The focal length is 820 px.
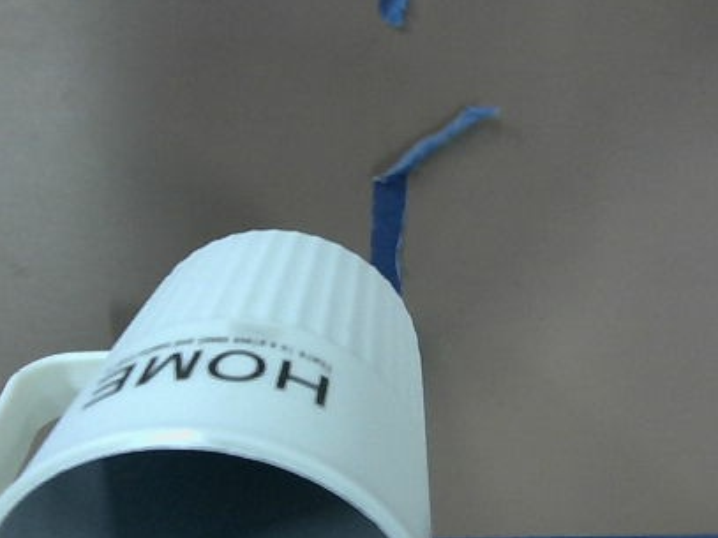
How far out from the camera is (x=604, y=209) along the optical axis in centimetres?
24.4

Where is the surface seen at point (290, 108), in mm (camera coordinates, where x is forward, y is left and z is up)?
(232, 19, 45)

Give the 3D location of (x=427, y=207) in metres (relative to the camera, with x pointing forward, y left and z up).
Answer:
(0.242, -0.020, 0.018)

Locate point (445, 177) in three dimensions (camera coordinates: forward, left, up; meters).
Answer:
(0.239, -0.025, 0.027)

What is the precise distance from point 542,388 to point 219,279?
0.414 feet

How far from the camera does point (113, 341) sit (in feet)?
0.825

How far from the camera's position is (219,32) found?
0.739 ft

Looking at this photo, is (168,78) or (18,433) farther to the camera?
(168,78)

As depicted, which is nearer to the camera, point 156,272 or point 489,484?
point 156,272

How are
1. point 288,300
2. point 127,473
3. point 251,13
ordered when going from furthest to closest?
point 251,13
point 127,473
point 288,300

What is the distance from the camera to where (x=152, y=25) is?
0.224 meters

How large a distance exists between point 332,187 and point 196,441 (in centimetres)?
12.2

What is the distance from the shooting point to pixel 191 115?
232 millimetres

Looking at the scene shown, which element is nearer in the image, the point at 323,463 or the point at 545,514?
the point at 323,463

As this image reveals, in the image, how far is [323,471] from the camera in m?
0.132

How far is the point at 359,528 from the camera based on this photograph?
205 mm

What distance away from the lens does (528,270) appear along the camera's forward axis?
0.818 feet

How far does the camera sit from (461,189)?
241 mm

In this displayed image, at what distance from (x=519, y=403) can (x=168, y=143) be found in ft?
0.444

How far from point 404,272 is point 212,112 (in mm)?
73

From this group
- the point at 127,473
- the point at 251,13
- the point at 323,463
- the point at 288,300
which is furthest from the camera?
the point at 251,13

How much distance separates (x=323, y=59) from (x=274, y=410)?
12.1 centimetres

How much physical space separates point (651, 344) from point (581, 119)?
7.6 cm
